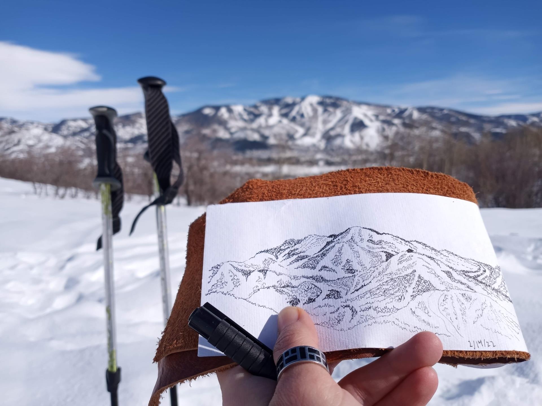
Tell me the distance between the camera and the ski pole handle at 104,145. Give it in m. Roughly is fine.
Approximately 0.73 metres

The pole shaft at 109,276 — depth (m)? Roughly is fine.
Approximately 0.76 metres

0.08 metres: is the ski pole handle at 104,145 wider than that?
No

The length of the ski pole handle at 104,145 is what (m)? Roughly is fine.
Approximately 0.16 metres

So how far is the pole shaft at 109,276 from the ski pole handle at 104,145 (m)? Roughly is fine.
Approximately 0.25 metres

